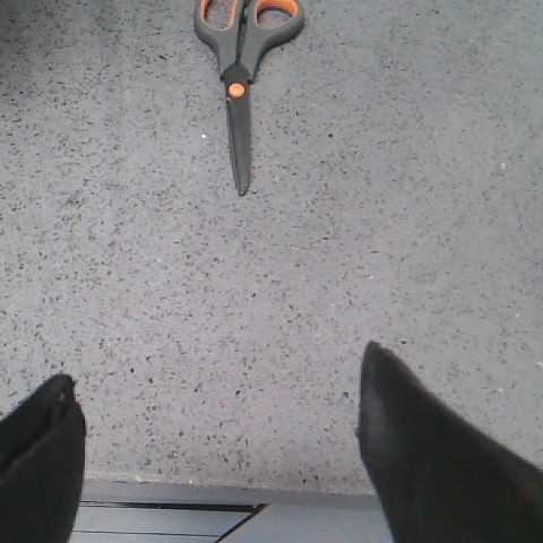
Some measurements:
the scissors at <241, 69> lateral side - Right.
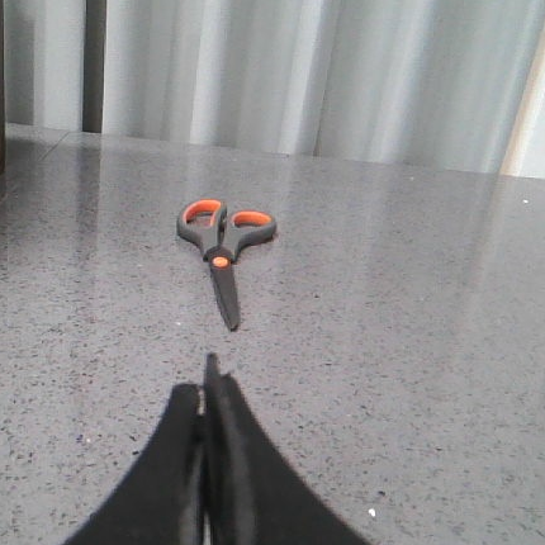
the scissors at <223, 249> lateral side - Right.
